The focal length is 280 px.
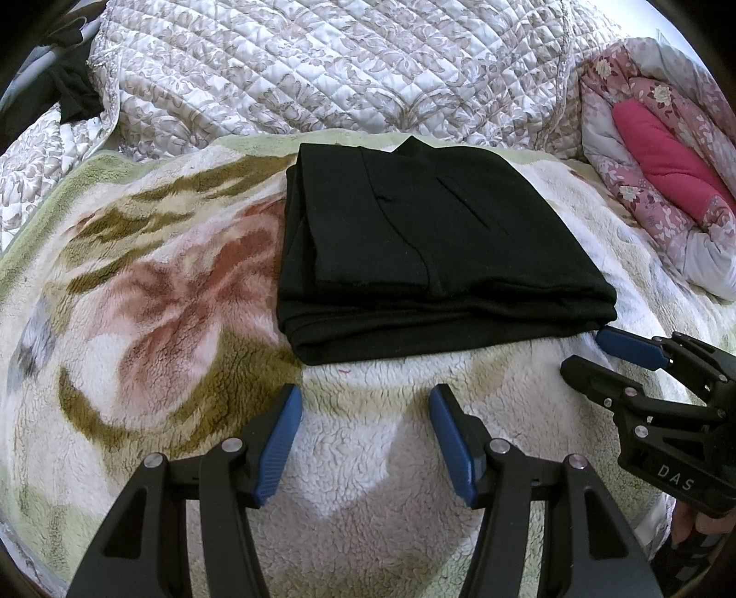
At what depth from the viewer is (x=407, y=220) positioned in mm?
158

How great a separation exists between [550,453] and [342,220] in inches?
6.30

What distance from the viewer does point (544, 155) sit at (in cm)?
33.5

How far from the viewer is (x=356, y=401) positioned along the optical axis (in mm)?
117

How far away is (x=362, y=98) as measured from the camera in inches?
12.27

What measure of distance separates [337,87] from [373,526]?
45.2 cm

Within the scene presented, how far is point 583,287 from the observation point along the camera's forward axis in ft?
0.42

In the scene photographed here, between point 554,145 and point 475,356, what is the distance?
547mm

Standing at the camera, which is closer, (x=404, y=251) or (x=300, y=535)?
(x=300, y=535)

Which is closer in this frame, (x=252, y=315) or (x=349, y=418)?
(x=349, y=418)

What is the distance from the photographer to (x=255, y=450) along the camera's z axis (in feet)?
0.23

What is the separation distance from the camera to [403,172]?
0.665 ft

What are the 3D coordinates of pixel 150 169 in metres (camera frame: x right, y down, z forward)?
(-0.297, -0.205, 0.269)

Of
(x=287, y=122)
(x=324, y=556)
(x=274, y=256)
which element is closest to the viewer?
(x=324, y=556)

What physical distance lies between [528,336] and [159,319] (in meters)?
0.22

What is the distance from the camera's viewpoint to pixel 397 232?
149 millimetres

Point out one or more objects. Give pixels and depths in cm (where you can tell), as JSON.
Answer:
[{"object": "pink floral quilt", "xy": [667, 138]}, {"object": "fleecy floral blanket", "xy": [152, 285], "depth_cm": 16.5}]

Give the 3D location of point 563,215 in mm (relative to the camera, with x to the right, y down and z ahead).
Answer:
(216, -109, 234)
